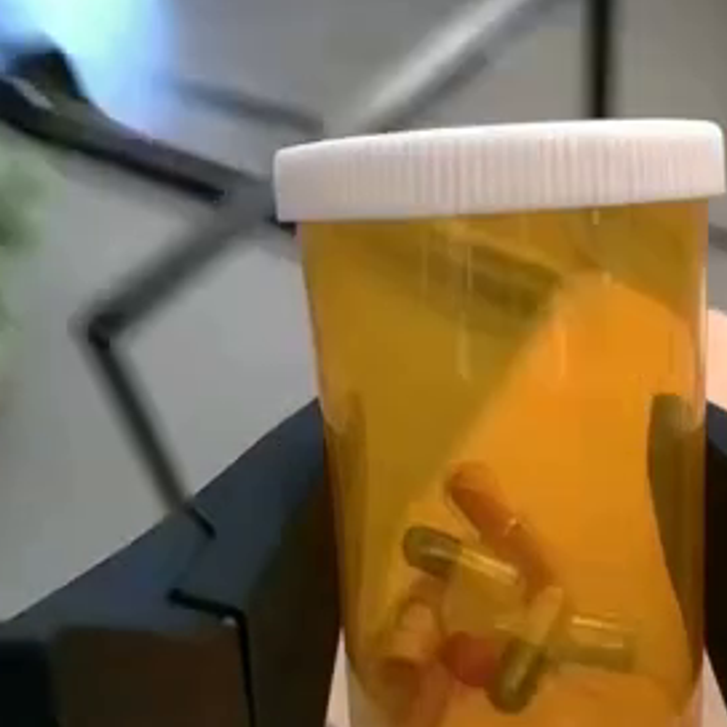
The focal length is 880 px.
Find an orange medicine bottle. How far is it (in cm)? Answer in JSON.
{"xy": [506, 447], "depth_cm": 7.9}
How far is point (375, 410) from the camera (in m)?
0.08
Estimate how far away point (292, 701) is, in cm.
7.4
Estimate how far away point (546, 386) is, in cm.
7.8
